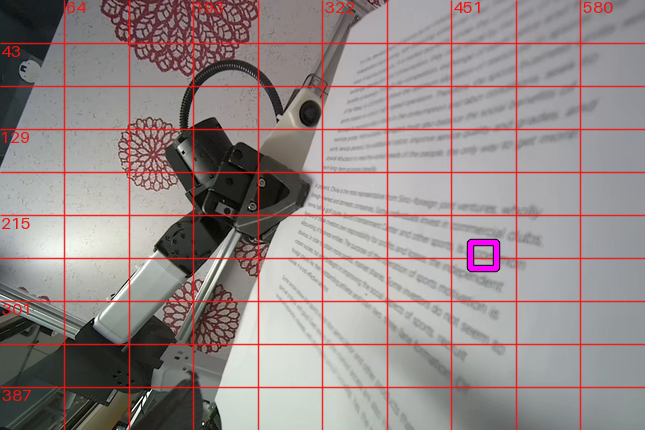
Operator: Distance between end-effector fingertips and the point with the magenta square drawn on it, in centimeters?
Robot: 6.8
